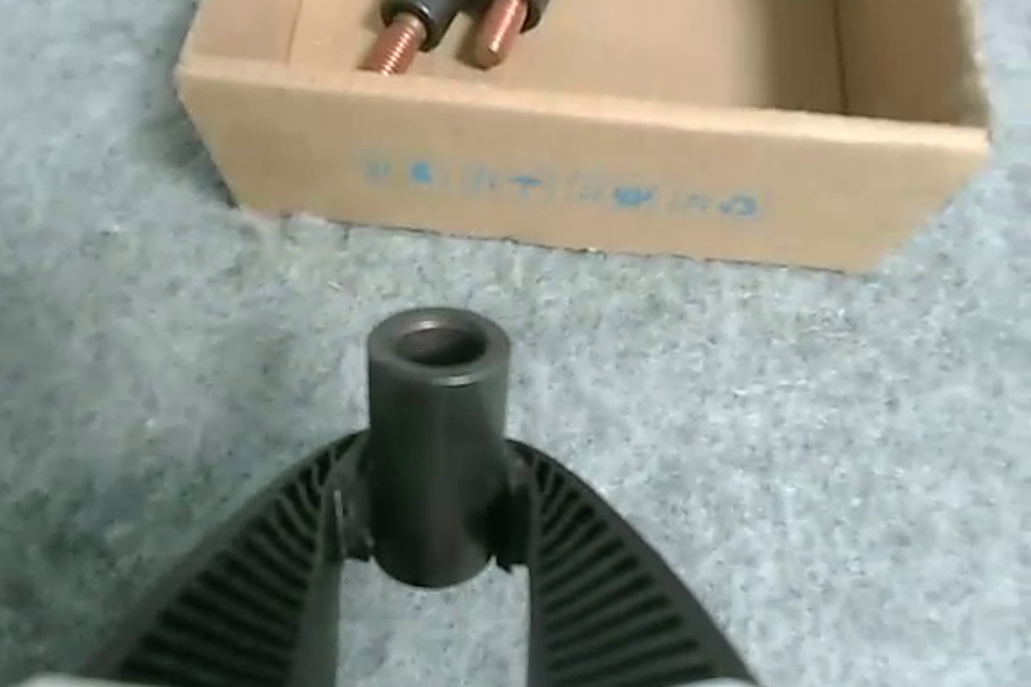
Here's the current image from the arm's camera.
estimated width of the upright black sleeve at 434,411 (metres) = 0.020
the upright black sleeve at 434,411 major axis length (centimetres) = 4.1
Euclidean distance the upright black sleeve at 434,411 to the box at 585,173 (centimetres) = 7.7
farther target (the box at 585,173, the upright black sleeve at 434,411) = box
